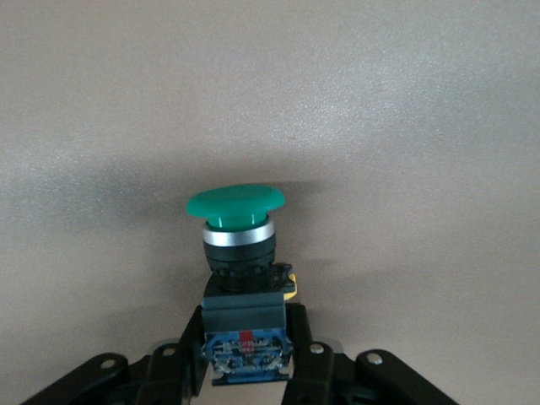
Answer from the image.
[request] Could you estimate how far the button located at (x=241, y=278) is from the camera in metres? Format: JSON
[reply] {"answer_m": 0.13}
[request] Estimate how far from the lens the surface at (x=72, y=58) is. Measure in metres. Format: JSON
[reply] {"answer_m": 0.14}
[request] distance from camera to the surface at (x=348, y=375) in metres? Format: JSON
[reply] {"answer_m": 0.11}
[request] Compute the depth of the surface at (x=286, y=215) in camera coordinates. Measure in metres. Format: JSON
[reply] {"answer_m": 0.15}
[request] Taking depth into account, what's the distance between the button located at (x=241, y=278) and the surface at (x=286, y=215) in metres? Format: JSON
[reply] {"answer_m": 0.04}
